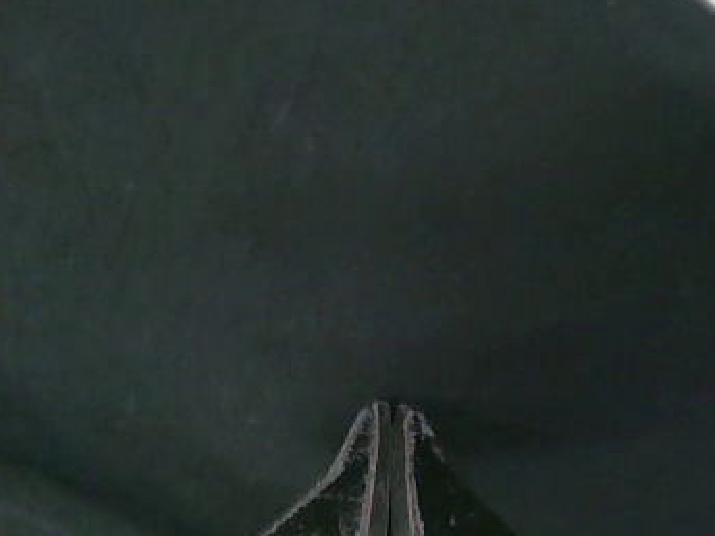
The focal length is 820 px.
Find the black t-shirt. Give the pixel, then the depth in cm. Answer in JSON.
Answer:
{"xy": [159, 134], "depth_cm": 14.0}

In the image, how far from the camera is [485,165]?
13.5cm

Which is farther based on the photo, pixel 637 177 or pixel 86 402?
pixel 86 402

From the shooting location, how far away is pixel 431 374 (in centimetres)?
14.6

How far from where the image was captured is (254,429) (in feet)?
0.50

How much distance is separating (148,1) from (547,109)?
6.6 centimetres

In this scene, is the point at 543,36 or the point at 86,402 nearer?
the point at 543,36

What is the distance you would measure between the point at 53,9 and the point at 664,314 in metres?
0.11

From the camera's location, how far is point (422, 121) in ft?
0.44

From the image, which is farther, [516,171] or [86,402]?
[86,402]

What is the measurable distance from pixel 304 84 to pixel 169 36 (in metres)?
0.02

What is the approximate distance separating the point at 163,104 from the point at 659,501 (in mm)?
115

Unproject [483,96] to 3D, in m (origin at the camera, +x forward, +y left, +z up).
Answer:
(0.132, -0.020, 0.028)

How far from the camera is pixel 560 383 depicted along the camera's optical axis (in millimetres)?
144

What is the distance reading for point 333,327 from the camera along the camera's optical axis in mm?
146

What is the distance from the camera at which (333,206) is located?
0.14 m

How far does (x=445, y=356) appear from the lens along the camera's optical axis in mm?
145

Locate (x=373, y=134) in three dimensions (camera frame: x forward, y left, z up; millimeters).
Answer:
(137, -3, 22)
